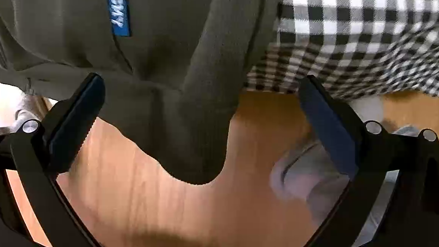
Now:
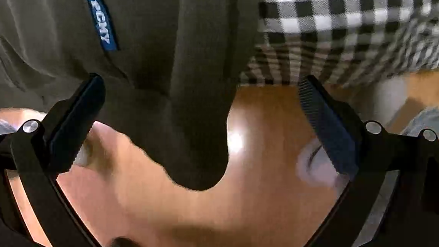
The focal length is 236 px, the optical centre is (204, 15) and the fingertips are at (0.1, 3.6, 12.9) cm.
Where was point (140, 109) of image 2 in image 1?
[143, 103]
